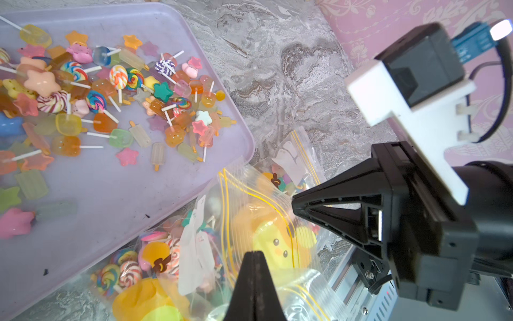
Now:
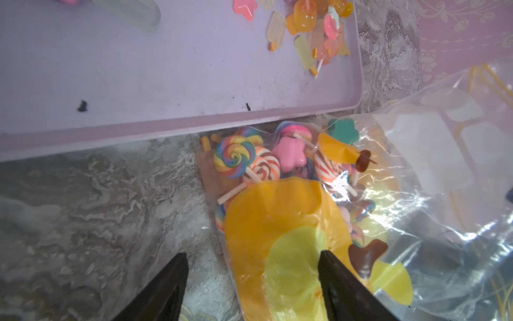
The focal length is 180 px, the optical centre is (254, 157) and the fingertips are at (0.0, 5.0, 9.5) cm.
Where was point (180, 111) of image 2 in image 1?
[100, 244]
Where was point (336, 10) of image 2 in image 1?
[204, 108]
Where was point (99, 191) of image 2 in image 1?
[64, 308]
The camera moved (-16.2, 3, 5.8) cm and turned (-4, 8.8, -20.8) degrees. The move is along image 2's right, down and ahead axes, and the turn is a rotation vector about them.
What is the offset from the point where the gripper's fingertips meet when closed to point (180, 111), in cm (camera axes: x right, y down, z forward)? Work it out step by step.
Match in image 1: (100, 244)
Lens distortion: small
Corrected for the turn = (100, 244) rotated by (4, -8.8, 20.8) degrees = (26, 169)
Shift in x = 26 - 180 = -154 px
Pixels from centre = 26 - 254 = -228 px
Depth = (focal length * move right - pixels from centre * move ahead) / shift = (180 * (-16.2) - (-228) * 5.8) / (-154) = (-2916 - (-1322.4)) / (-154) = -1593.6 / (-154) = 10.3 cm
Right of the camera ≈ -4.3 cm
Down from the camera ≈ -2.5 cm
Offset = (right, down, depth) - fingertips = (-4.3, -2.5, 10.3) - (0.0, 5.0, 9.5) = (-4.3, -7.5, 0.8) cm
Is that point where the fingertips would close? no
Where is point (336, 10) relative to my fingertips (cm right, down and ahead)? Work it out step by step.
Match in image 1: (204, 108)
Lens distortion: small
Corrected for the turn = (204, 108) rotated by (4, -8.8, 20.8) degrees = (197, 71)
Shift in x = 197 - 336 = -139 px
Pixels from centre = 197 - 254 = -57 px
Depth = (focal length * move right - pixels from centre * move ahead) / shift = (180 * (-16.2) - (-57) * 5.8) / (-139) = (-2916 - (-330.6)) / (-139) = -2585.4 / (-139) = 18.6 cm
Right of the camera ≈ 8.5 cm
Down from the camera ≈ -14.3 cm
Offset = (right, down, depth) - fingertips = (8.5, -14.3, 18.6) - (0.0, 5.0, 9.5) = (8.5, -19.3, 9.1) cm
Is that point where the fingertips would close? no
